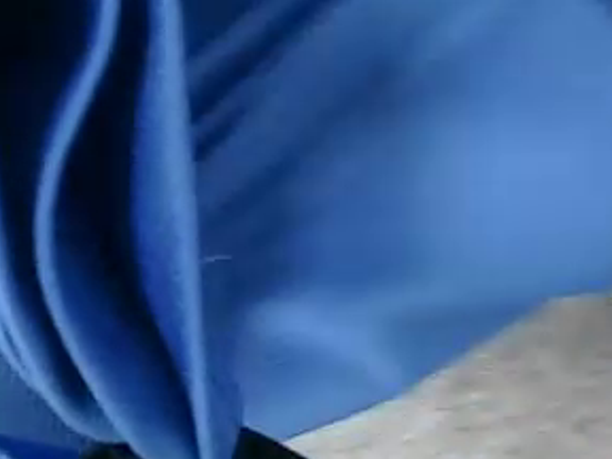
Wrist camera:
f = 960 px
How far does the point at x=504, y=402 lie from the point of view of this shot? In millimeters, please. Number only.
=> 202
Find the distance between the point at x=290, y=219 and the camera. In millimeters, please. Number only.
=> 165
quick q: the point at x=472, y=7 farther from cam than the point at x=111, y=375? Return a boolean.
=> True
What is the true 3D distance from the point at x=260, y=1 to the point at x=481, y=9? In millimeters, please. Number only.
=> 34
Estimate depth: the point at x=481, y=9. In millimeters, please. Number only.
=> 153
